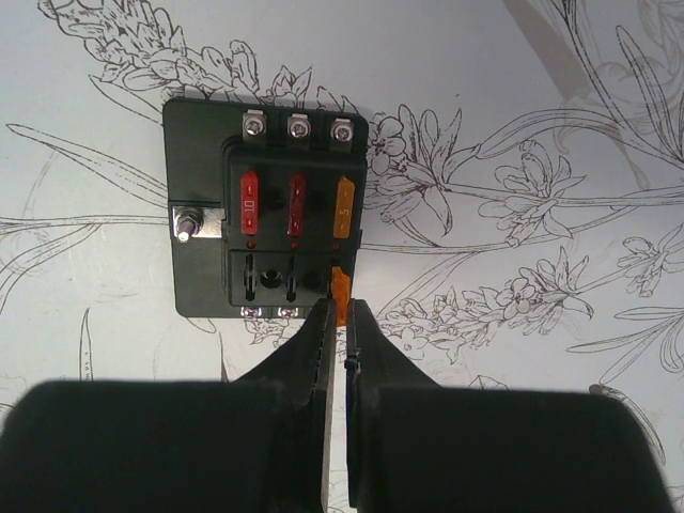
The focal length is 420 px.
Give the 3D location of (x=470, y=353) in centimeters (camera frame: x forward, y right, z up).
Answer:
(20.9, 6.3, -4.7)

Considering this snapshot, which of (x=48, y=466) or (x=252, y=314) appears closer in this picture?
(x=48, y=466)

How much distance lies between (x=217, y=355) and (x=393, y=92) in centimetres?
13.2

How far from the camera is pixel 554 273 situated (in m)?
0.196

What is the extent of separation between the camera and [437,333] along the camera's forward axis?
7.92 inches

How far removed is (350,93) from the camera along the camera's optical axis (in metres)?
0.148

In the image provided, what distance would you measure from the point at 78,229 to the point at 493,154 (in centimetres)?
16.1

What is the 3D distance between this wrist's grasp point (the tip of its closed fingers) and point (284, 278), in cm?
2.0

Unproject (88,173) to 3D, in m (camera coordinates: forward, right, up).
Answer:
(0.147, -0.091, 0.030)

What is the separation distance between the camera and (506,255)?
188mm

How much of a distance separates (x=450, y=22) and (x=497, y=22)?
17 millimetres

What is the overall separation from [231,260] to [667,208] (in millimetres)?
194

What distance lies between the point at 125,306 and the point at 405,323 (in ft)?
0.397

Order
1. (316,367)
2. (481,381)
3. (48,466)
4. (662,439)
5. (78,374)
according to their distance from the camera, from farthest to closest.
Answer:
(662,439)
(481,381)
(78,374)
(316,367)
(48,466)

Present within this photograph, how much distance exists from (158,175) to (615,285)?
0.212 m

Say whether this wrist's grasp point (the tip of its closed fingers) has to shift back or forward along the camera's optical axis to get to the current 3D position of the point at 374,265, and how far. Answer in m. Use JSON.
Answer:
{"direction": "forward", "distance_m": 0.031}

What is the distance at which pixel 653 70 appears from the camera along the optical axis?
16.1 cm

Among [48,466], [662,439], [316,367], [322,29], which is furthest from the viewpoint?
[662,439]

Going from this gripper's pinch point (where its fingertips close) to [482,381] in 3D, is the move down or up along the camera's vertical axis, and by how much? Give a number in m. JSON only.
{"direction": "down", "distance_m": 0.046}

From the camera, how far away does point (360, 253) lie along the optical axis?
6.94 inches

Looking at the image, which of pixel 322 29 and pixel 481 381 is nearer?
pixel 322 29

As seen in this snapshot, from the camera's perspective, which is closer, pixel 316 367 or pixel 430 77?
pixel 316 367

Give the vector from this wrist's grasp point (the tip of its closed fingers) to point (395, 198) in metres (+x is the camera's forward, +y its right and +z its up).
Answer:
(0.019, 0.026, 0.042)

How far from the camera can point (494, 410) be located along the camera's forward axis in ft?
0.109

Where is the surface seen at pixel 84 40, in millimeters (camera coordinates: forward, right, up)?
(130, -82, 69)

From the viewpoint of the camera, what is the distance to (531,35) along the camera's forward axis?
0.149m

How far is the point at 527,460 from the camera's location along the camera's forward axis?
31mm
